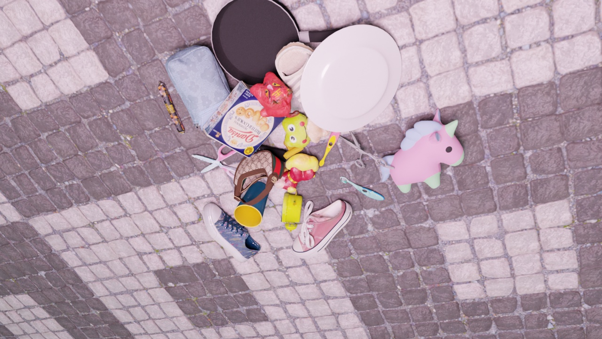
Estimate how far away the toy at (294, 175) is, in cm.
113.9
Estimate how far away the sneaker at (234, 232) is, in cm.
130.3
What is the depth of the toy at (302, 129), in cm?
106.9
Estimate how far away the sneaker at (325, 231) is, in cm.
121.7
